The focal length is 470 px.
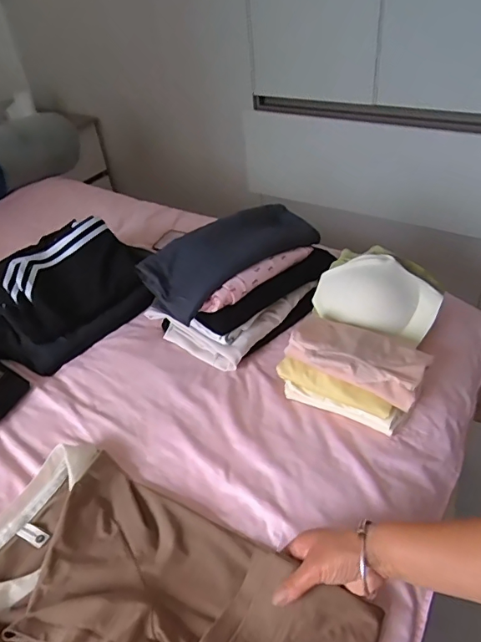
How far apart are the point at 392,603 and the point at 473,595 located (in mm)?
117

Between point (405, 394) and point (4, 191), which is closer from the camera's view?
point (405, 394)

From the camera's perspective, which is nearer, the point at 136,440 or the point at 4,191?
the point at 136,440

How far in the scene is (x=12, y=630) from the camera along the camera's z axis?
0.470 meters

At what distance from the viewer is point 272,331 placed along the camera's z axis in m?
0.816

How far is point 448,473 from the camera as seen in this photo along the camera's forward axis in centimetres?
62.3

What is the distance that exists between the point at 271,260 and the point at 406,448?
1.186ft

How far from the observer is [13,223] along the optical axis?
4.063 feet

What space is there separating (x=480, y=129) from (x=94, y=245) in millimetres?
1078

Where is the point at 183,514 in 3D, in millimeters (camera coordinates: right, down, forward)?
(-71, 238, 581)

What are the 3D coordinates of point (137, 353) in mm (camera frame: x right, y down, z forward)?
(-176, 55, 806)

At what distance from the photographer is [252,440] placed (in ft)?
2.159

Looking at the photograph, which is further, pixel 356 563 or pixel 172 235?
pixel 172 235

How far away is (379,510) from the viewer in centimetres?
56.9

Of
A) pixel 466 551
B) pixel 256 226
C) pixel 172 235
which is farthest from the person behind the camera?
pixel 172 235

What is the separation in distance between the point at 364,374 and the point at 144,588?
37.6 centimetres

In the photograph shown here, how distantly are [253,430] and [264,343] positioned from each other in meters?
0.182

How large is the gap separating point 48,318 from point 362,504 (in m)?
0.585

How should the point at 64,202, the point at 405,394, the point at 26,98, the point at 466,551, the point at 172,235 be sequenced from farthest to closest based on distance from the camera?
the point at 26,98
the point at 64,202
the point at 172,235
the point at 405,394
the point at 466,551

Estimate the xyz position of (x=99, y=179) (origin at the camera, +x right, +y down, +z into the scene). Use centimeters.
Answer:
(-68.0, -68.4, 227.7)

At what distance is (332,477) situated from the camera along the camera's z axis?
0.601 m

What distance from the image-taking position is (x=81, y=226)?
0.905 metres

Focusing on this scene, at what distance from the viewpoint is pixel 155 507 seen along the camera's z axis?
23.07 inches
